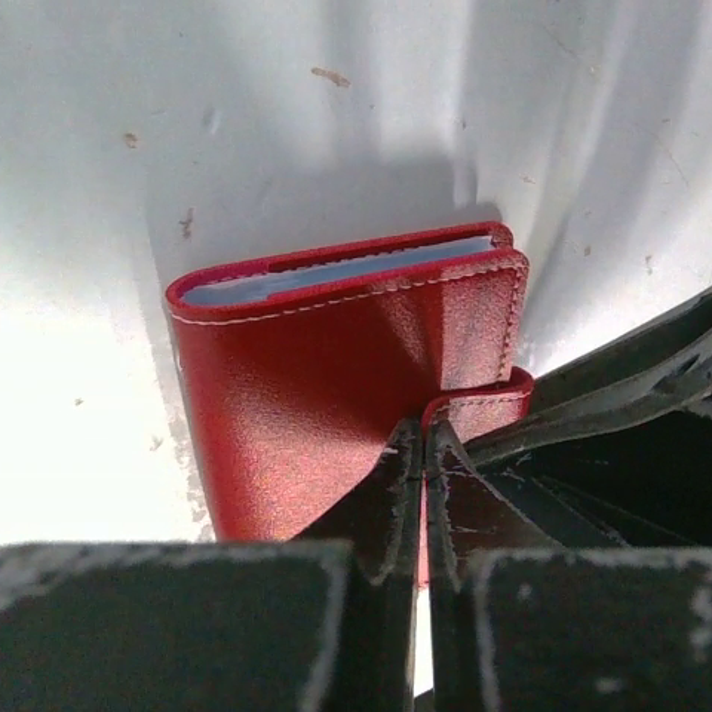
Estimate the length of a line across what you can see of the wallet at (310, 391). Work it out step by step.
Real size ≈ 7.3 cm
Opposite edges: (189, 414), (512, 354)
Size in pixels = sqrt((512 - 189)^2 + (414 - 354)^2) = 329 px
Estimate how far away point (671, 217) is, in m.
0.18
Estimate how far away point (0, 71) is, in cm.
9.3
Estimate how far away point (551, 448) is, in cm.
13.0
